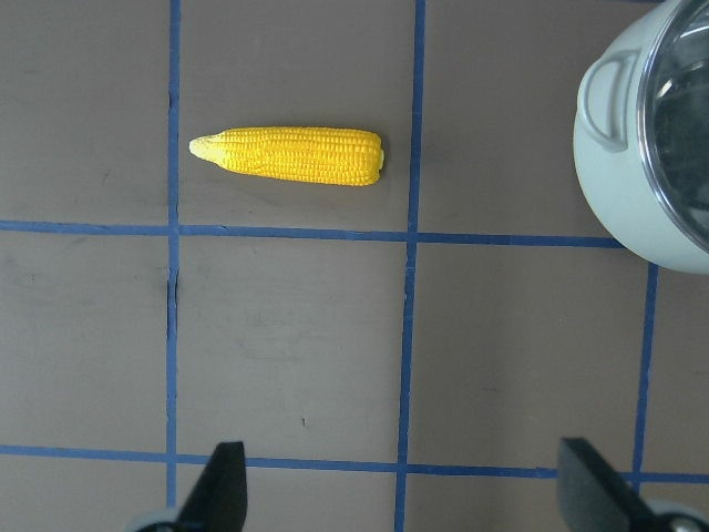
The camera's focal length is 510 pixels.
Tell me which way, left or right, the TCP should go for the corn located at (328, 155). left
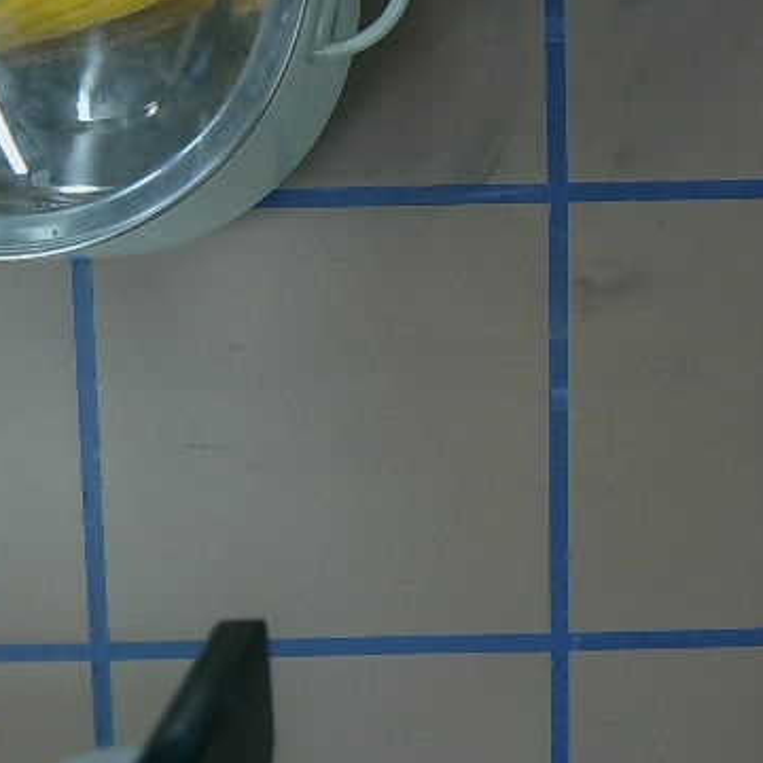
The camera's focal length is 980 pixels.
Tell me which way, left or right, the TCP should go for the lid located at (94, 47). left
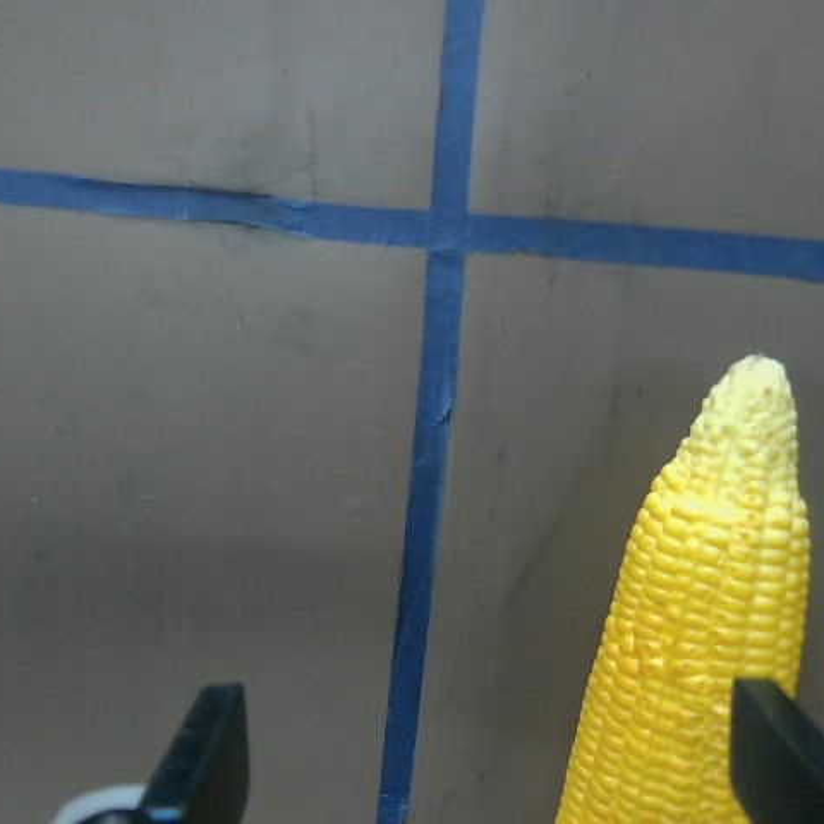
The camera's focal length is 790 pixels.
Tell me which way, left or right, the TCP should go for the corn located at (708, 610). right
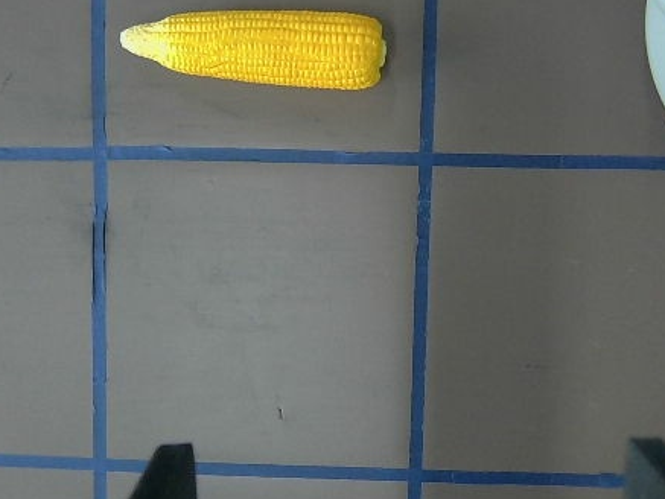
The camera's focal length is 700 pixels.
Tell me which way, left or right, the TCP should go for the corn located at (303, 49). left
